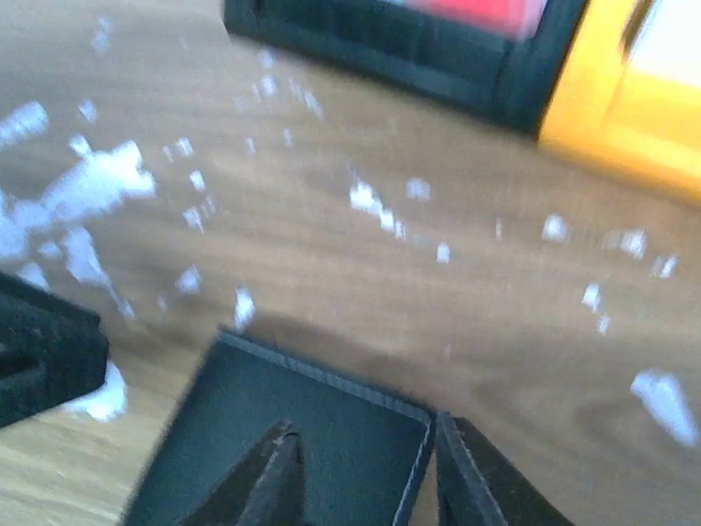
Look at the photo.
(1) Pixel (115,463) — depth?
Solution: 0.164 meters, roughly.
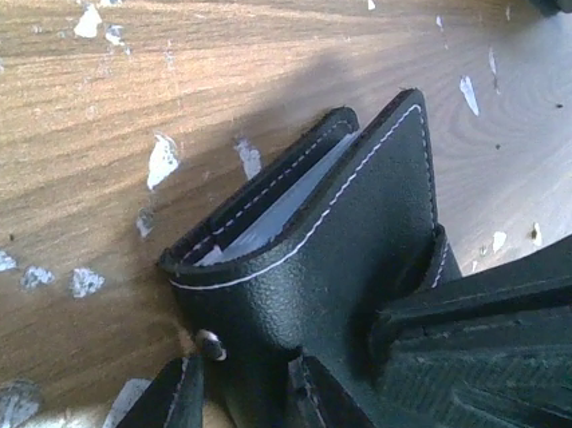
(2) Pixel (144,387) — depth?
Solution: 0.091 meters, roughly.
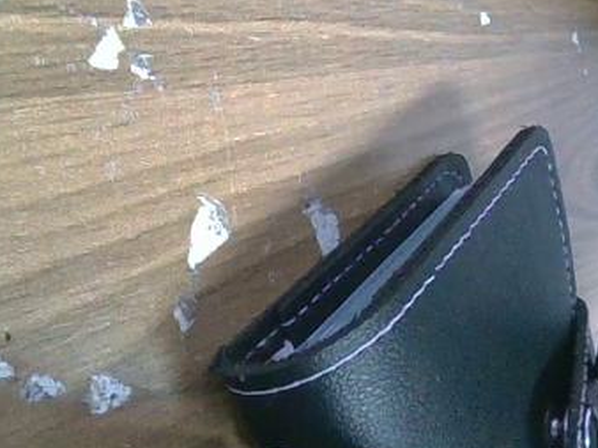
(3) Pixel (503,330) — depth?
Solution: 0.115 meters, roughly.
